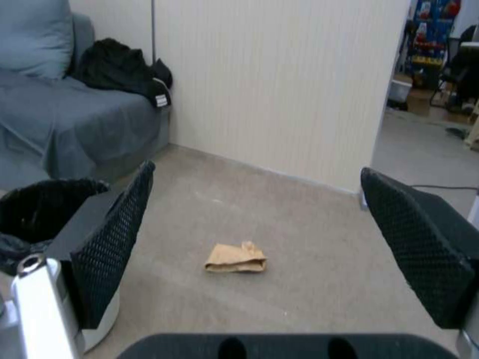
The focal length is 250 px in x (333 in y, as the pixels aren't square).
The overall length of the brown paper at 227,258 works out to 18.7 cm.
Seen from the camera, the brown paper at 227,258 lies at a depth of 82.0 cm.
